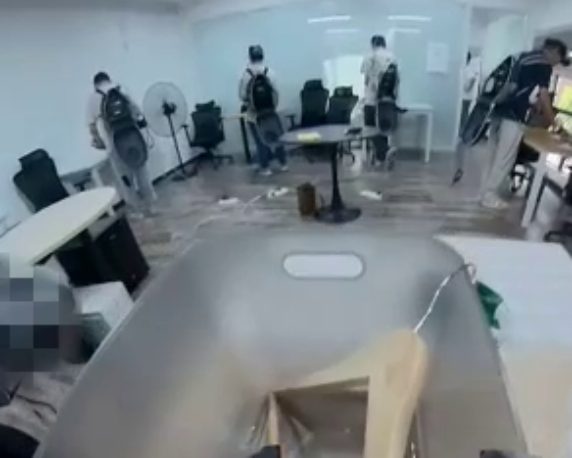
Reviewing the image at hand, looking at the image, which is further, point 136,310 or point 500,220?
point 500,220

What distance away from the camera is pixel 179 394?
0.789 feet

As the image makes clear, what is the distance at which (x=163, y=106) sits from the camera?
4.650m

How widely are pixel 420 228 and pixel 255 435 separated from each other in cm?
263.7

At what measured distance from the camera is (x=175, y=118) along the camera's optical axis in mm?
4794

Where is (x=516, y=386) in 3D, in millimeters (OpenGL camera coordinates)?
(314, -209, -287)

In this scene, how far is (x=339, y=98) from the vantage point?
5.030m

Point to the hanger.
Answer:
(386, 449)

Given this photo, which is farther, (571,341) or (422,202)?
(422,202)

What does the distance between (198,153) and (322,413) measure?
6.100 metres

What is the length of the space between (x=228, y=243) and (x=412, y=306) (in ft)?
0.628

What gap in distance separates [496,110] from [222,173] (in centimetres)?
400.3

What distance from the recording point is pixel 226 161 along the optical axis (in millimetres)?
5875

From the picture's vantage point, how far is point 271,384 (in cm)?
34.0

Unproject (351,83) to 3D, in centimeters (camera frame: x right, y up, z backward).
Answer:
(106.8, 271.3, -536.0)

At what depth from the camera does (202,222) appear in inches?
132.88

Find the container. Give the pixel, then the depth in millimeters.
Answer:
(314, 312), 303 millimeters

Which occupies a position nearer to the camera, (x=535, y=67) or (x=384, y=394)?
(x=384, y=394)

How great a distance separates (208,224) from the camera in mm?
3308
